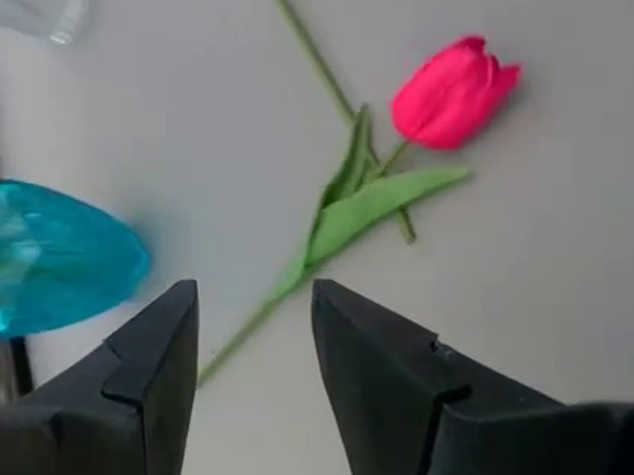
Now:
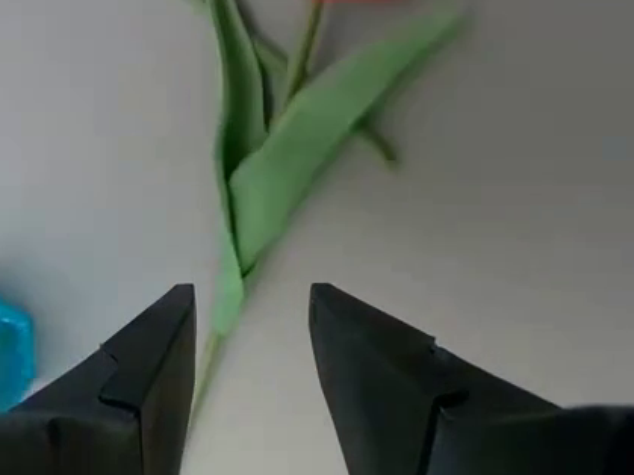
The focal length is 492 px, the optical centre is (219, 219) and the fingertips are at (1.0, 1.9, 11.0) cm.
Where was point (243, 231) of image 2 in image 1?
[318, 238]
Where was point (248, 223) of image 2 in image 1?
[322, 238]
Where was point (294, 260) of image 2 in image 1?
[337, 273]
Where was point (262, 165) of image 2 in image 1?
[343, 208]
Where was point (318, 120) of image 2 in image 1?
[382, 196]
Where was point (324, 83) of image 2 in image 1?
[392, 181]
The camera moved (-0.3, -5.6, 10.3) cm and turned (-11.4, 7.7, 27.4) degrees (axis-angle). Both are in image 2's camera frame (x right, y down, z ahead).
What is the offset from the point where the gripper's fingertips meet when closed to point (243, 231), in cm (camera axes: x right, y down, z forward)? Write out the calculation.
In image 1: (318, 238)
Lens distortion: small
With the camera's turn undone = (318, 238) rotated by (11.4, -7.7, -27.4) degrees = (229, 111)
Disparity in y = 111 - 231 = -120 px
Pixels from centre = 111 - 219 = -108 px
Depth = (focal length · move down - pixels from centre · move ahead) / disparity = (492 · (-5.6) - (-108) · 10.3) / (-120) = (-2755.2 - (-1112.4)) / (-120) = -1642.8 / (-120) = 13.7 cm
Right of the camera = (x - centre x) · depth / focal length = (243 - 219) · 13.7 / 492 = 0.7 cm
Down from the camera = (y - centre y) · depth / focal length = (231 - 219) · 13.7 / 492 = 0.3 cm
From the fingertips = (right, down, depth) - fingertips = (0.7, 0.3, 13.7) - (1.0, 1.9, 11.0) = (-0.3, -1.6, 2.7) cm
Would the fingertips close on that exact spot? no
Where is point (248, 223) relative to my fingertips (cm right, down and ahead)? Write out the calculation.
In image 1: (322, 238)
Lens distortion: small
With the camera's turn undone = (322, 238) rotated by (11.4, -7.7, -27.4) degrees = (232, 109)
Disparity in y = 109 - 223 = -114 px
Pixels from centre = 109 - 219 = -110 px
Depth = (focal length · move down - pixels from centre · move ahead) / disparity = (492 · (-5.6) - (-110) · 10.3) / (-114) = (-2755.2 - (-1133)) / (-114) = -1622.2 / (-114) = 14.2 cm
Right of the camera = (x - centre x) · depth / focal length = (248 - 219) · 14.2 / 492 = 0.8 cm
Down from the camera = (y - centre y) · depth / focal length = (223 - 219) · 14.2 / 492 = 0.1 cm
From the fingertips = (right, down, depth) - fingertips = (0.8, 0.1, 14.2) - (1.0, 1.9, 11.0) = (-0.2, -1.8, 3.2) cm
Would the fingertips close on that exact spot? no
